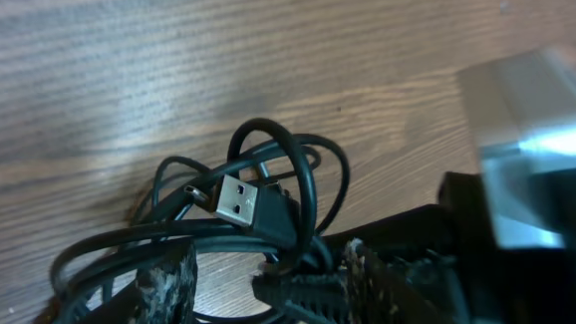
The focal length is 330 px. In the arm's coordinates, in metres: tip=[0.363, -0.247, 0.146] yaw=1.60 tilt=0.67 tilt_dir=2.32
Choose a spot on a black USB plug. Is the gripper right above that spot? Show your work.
Black USB plug: pixel (255, 207)
Where the gripper would land: (227, 228)
Error right in the image ≈ 0.007 m
Error up in the image ≈ 0.010 m
Image right, in the arm's axes = (cos(yaw), sin(yaw)) = (cos(1.60), sin(1.60)) = (-0.029, 1.000)
Image up, in the arm's axes = (-sin(yaw), cos(yaw)) = (-1.000, -0.029)
Move = error right × image right + error up × image up = 0.007 × (-0.029, 1.000) + 0.010 × (-1.000, -0.029) = (-0.010, 0.007) m
Goal = tip + move = (0.363, -0.247) + (-0.010, 0.007) = (0.353, -0.240) m
Length of the move = √((-0.010)² + 0.007²) = 0.012 m
Lined up (within 0.02 m)? 0.012 < 0.02, so yes
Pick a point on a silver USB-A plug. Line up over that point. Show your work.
Silver USB-A plug: pixel (235, 199)
Where the gripper would land: (227, 228)
Error right in the image ≈ 0.000 m
Error up in the image ≈ 0.013 m
Image right, in the arm's axes = (cos(yaw), sin(yaw)) = (cos(1.60), sin(1.60)) = (-0.029, 1.000)
Image up, in the arm's axes = (-sin(yaw), cos(yaw)) = (-1.000, -0.029)
Move = error right × image right + error up × image up = 0.000 × (-0.029, 1.000) + 0.013 × (-1.000, -0.029) = (-0.013, 0.000) m
Goal = tip + move = (0.363, -0.247) + (-0.013, 0.000) = (0.350, -0.247) m
Length of the move = √((-0.013)² + 0.000²) = 0.013 m
Lined up before moving (within 0.02 m)? 0.013 < 0.02, so yes
